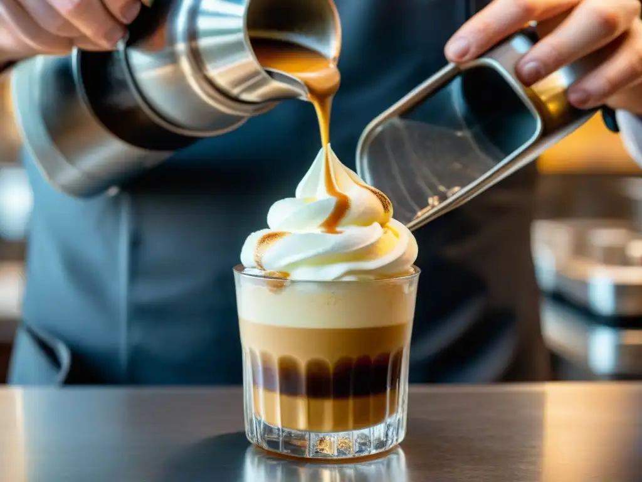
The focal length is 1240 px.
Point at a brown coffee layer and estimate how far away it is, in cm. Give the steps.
Location: (323, 342)
Edge pixels: (242, 342), (409, 341)
Apparent size = sqrt((409 - 242)^2 + (342 - 341)^2) = 167 px
Actual size ≈ 7.4 cm
Distance = focal length * actual size / apparent size = 1240 * 7.4 / 167 = 54.9 cm
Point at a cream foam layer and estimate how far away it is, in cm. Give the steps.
Location: (326, 303)
Edge pixels: (236, 302), (413, 304)
Apparent size = sqrt((413 - 236)^2 + (304 - 302)^2) = 177 px
Actual size ≈ 7.8 cm
Distance = focal length * actual size / apparent size = 1240 * 7.8 / 177 = 54.6 cm
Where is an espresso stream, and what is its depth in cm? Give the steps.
Location: (319, 98)
Edge pixels: (288, 42), (336, 233)
Apparent size = sqrt((336 - 288)^2 + (233 - 42)^2) = 197 px
Actual size ≈ 9.7 cm
Distance = focal length * actual size / apparent size = 1240 * 9.7 / 197 = 61.1 cm
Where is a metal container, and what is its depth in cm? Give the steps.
Location: (466, 131)
Edge pixels: (370, 183), (593, 61)
Apparent size = sqrt((593 - 370)^2 + (183 - 61)^2) = 254 px
Actual size ≈ 13.9 cm
Distance = focal length * actual size / apparent size = 1240 * 13.9 / 254 = 67.9 cm
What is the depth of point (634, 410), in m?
0.619
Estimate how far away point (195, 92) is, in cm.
62.9
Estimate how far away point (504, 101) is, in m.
0.686
